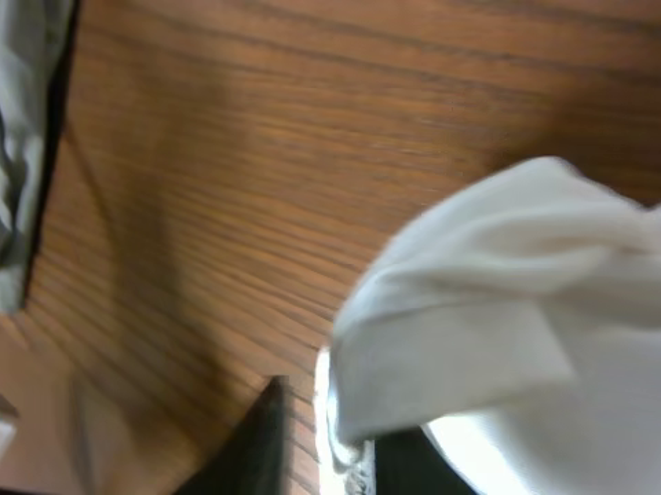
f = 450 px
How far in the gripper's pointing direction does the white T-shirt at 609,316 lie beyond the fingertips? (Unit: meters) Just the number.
0.039
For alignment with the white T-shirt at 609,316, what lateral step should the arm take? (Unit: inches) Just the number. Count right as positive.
+3.2
